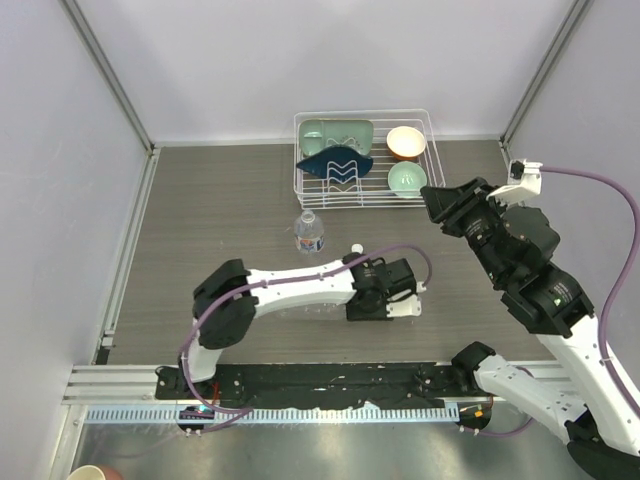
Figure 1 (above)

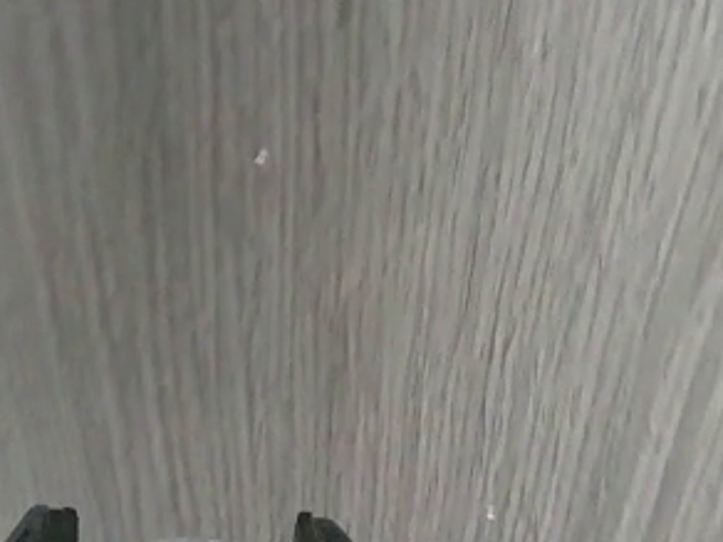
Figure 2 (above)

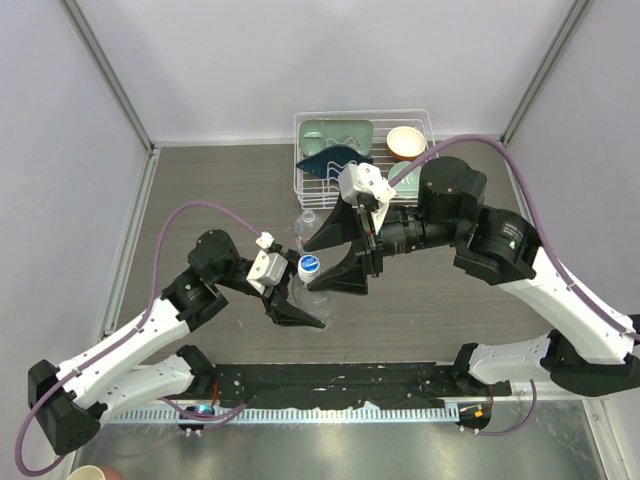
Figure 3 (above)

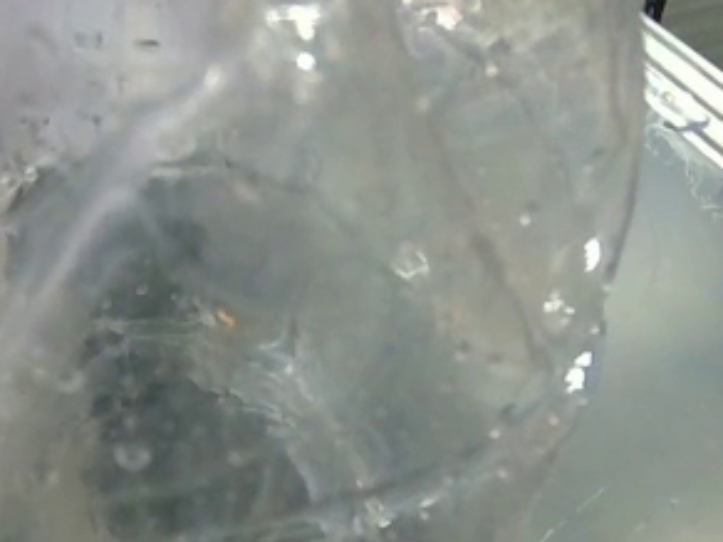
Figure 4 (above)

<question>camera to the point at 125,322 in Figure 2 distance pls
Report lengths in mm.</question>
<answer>185 mm</answer>
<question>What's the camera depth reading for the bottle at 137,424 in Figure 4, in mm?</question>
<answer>55 mm</answer>
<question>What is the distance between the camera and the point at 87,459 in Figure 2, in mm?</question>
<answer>206 mm</answer>
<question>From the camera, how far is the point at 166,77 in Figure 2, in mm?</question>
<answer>159 mm</answer>
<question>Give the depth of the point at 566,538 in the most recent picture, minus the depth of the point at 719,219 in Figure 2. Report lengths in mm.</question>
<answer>339 mm</answer>
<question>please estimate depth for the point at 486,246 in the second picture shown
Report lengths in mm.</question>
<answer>174 mm</answer>
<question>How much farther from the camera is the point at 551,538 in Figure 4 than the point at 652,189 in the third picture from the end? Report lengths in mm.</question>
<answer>340 mm</answer>
